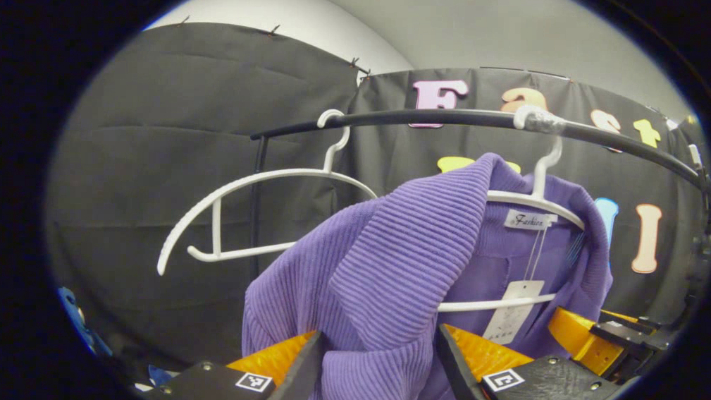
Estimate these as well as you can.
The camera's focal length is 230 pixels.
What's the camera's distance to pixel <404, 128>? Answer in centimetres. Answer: 102.8 centimetres
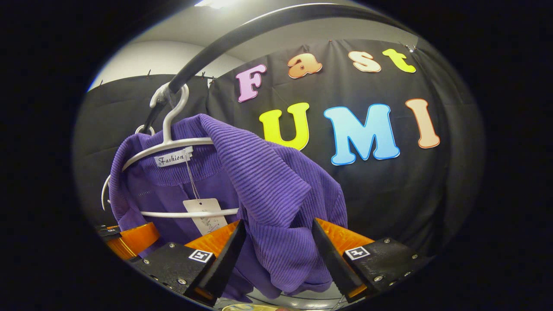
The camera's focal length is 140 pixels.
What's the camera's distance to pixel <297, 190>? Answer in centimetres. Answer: 12.1 centimetres
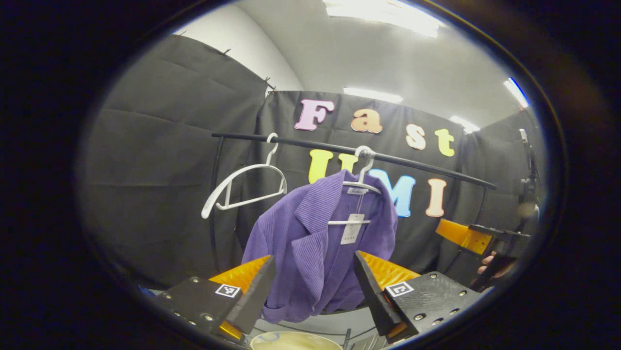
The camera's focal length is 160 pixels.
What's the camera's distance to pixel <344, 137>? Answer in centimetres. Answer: 113.6 centimetres
